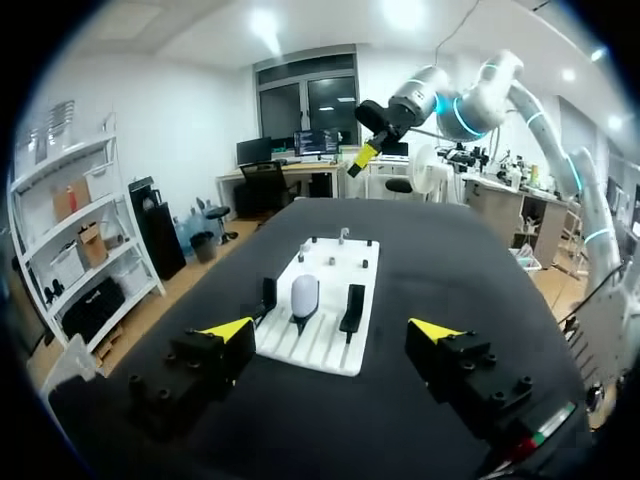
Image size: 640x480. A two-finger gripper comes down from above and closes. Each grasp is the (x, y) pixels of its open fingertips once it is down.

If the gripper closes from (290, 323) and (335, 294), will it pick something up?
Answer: No

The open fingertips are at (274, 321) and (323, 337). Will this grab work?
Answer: No

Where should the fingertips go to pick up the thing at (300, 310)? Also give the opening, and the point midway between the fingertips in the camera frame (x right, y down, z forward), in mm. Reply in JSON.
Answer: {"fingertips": [[285, 295], [328, 307]], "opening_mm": 62, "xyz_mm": [-30, 70, 253]}

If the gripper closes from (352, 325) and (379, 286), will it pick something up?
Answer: No

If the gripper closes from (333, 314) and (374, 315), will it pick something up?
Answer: Yes

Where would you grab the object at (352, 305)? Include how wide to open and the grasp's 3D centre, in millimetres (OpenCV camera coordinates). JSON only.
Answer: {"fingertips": [[336, 316], [370, 320]], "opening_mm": 42, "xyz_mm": [29, 91, 246]}

